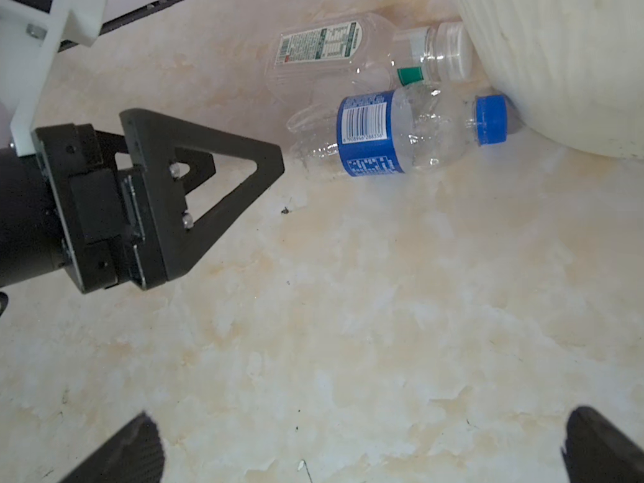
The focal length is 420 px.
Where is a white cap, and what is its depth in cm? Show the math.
Position in the image: (451, 43)
Edge pixels: (442, 24), (467, 78)
Span in the image = sqrt((467 - 442)^2 + (78 - 24)^2) = 60 px
Real span: about 4.0 cm
Distance = focal length * real span / span in the image = 420 * 4.0 / 60 = 28.0 cm
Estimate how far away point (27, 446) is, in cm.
42.1
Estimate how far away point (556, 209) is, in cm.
26.8
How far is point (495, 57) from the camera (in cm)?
23.2
